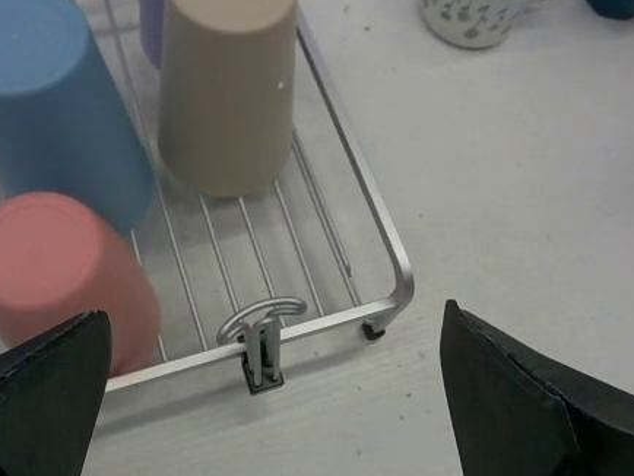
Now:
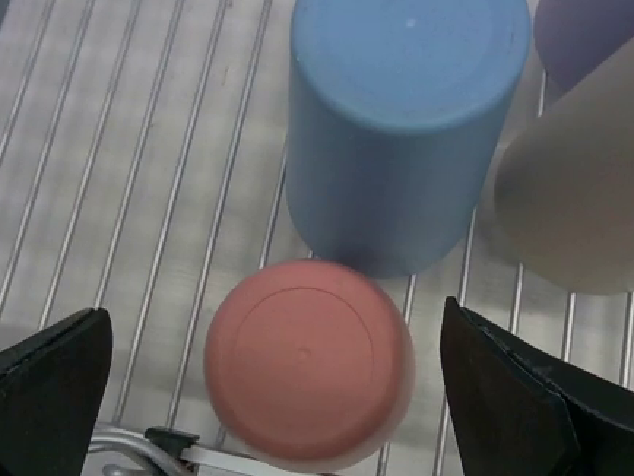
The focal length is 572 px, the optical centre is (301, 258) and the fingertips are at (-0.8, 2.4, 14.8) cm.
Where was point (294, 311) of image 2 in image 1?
[20, 224]
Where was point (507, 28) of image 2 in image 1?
[72, 22]
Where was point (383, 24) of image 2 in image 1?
out of view
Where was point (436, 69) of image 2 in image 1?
[39, 54]
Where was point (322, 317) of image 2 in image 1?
[39, 220]
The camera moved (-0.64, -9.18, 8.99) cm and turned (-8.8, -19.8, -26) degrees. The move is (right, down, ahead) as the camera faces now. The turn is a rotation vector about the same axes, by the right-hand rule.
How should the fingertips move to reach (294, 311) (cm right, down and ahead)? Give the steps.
Match in image 1: (20, 224)
Lens distortion: small
With the camera's turn undone = (20, 224) rotated by (8.8, 19.8, 26) degrees = (285, 72)
Shift in y = 72 - 311 = -239 px
Pixels from centre = 72 - 258 = -186 px
Depth = (focal length * move down - pixels from centre * move ahead) / shift = (572 * (-9.18) - (-186) * 8.99) / (-239) = (-5250.96 - (-1672.14)) / (-239) = -3578.82 / (-239) = 15.0 cm
Right of the camera = (x - centre x) * depth / focal length = (294 - 301) * 15.0 / 572 = -0.2 cm
Down from the camera = (y - centre y) * depth / focal length = (311 - 258) * 15.0 / 572 = 1.4 cm
Offset = (right, down, depth) - fingertips = (-0.2, 1.4, 15.0) - (-0.8, 2.4, 14.8) = (0.6, -1.0, 0.2) cm
Between the fingers? maybe
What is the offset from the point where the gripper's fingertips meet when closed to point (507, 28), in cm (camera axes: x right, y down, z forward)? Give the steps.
Match in image 1: (72, 22)
Lens distortion: small
With the camera's turn undone = (72, 22) rotated by (8.8, 19.8, 26) degrees = (414, -111)
Shift in y = -111 - 28 = -139 px
Pixels from centre = -111 - 258 = -369 px
Depth = (focal length * move down - pixels from centre * move ahead) / shift = (572 * (-9.18) - (-369) * 8.99) / (-139) = (-5250.96 - (-3317.31)) / (-139) = -1933.65 / (-139) = 13.9 cm
Right of the camera = (x - centre x) * depth / focal length = (507 - 301) * 13.9 / 572 = 5.0 cm
Down from the camera = (y - centre y) * depth / focal length = (28 - 258) * 13.9 / 572 = -5.6 cm
Offset = (right, down, depth) - fingertips = (5.0, -5.6, 13.9) - (-0.8, 2.4, 14.8) = (5.8, -8.0, -0.9) cm
Between the fingers? no
